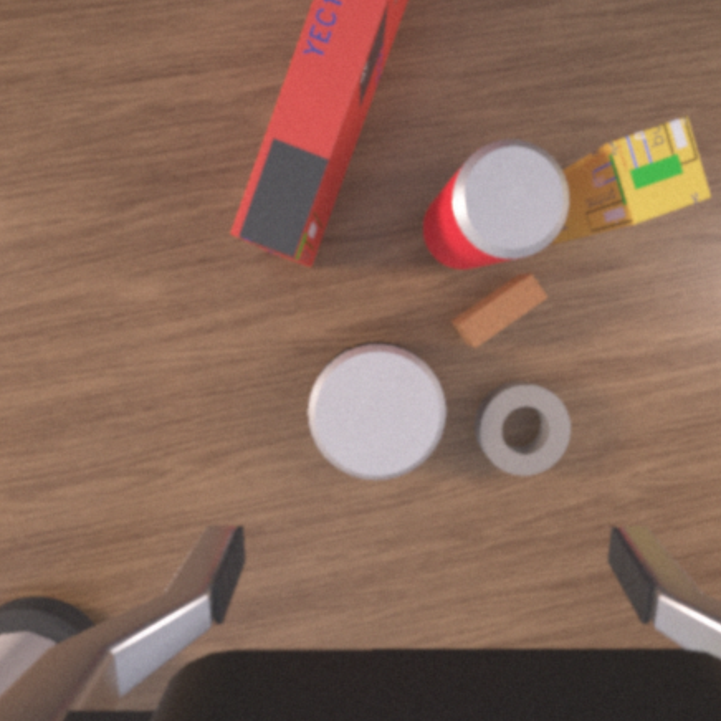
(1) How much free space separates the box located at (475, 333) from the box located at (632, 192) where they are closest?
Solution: 29 mm
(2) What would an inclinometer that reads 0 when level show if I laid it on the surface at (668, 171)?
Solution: 0°
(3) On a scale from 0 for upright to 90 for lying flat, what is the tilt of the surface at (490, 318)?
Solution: 89°
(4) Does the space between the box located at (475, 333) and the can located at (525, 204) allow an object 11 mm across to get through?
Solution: Yes
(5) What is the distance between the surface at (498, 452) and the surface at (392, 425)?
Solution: 75 mm
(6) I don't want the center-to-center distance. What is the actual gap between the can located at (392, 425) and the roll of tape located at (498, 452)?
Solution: 26 mm
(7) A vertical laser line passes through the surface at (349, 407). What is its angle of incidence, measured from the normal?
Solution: 0°
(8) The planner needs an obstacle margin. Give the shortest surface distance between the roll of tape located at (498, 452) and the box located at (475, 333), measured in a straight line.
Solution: 36 mm
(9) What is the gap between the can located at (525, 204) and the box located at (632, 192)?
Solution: 27 mm
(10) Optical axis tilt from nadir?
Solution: 6°
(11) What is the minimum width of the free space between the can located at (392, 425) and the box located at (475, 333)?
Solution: 30 mm
